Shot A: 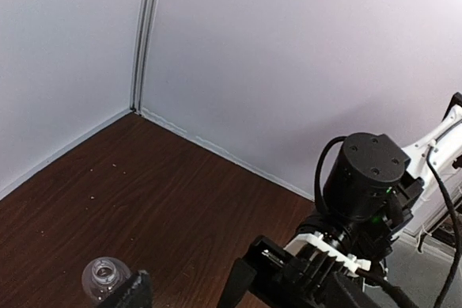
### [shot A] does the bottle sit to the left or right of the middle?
left

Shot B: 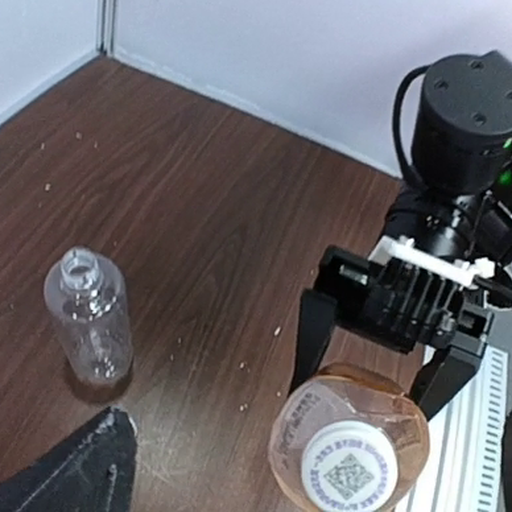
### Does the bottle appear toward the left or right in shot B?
right

